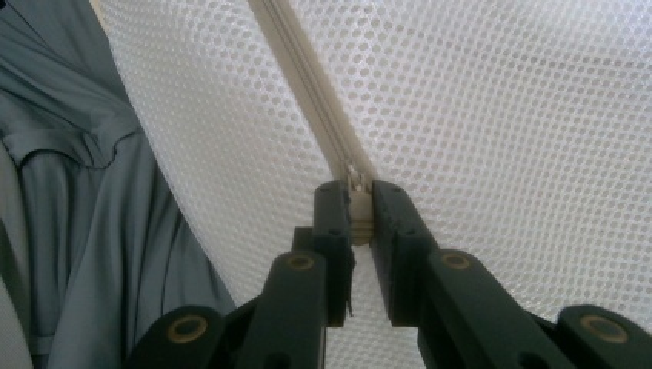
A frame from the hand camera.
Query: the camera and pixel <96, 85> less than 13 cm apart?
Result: No
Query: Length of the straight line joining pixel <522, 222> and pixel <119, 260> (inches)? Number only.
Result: 9.3
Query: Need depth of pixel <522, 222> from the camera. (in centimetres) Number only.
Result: 12.7
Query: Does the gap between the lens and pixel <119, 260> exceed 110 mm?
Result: Yes
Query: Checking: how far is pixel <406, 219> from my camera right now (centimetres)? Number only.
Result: 8.1
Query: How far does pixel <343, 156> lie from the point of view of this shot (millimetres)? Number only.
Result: 103
